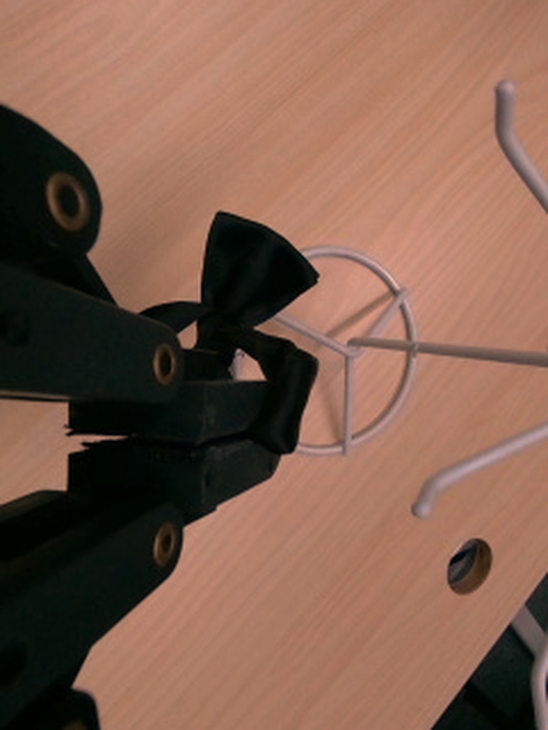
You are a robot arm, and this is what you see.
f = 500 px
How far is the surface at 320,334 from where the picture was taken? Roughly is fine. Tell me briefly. Close to 298 millimetres.
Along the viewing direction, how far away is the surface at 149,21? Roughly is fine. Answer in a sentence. The surface at 149,21 sits about 267 millimetres away.
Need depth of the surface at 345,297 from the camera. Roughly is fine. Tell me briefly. 332 millimetres, roughly.
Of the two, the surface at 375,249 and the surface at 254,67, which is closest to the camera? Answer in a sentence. The nearer one is the surface at 254,67.
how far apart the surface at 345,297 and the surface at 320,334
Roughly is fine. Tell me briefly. roughly 47 millimetres
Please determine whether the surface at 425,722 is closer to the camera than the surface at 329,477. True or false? False
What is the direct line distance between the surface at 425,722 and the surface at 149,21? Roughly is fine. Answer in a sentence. I'd say 539 millimetres.
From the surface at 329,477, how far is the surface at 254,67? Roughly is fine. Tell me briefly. Approximately 261 millimetres.
